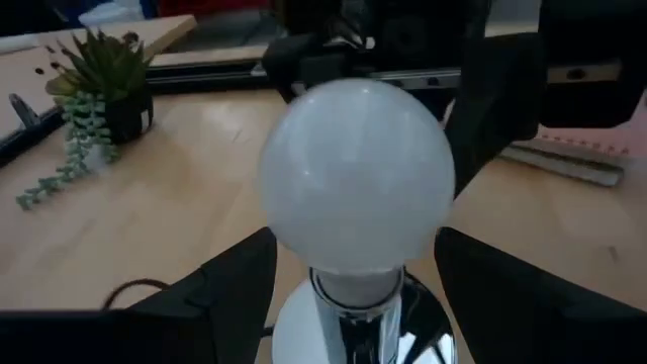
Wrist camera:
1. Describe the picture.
A round white light bulb sits on a shiny silver base between two black gripper fingers, with a wooden tabletop and a potted succulent behind it.
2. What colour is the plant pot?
The plant pot is black.
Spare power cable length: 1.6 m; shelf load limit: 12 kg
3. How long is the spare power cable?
The spare power cable is 1.6 m long.
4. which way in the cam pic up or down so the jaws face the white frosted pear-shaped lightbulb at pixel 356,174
up
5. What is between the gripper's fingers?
A light bulb
